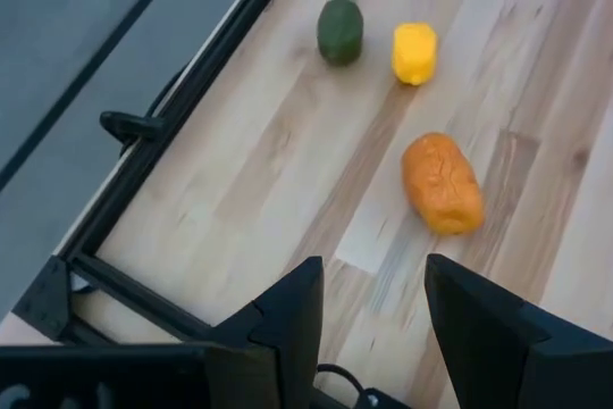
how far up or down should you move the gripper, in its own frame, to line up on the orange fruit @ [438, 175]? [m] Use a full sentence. The up/down move of the end effector in its own frame that lines it up with the orange fruit @ [438, 175] is 0.022 m down.
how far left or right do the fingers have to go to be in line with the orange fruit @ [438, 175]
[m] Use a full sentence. Compared with the fingertips, the orange fruit @ [438, 175] sits off to the side by 0.070 m to the right.
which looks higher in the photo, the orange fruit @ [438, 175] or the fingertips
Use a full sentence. In the photo, the orange fruit @ [438, 175] appears higher than the fingertips.
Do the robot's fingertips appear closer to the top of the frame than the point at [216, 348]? Yes.
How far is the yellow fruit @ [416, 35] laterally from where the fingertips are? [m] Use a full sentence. Relative to the jaws, the side-to-side position of the yellow fruit @ [416, 35] is 0.064 m to the right.
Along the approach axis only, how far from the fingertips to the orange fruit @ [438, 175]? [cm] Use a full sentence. The orange fruit @ [438, 175] lies ahead of the gripper tips, along the gripper axis, by 19.5 cm.
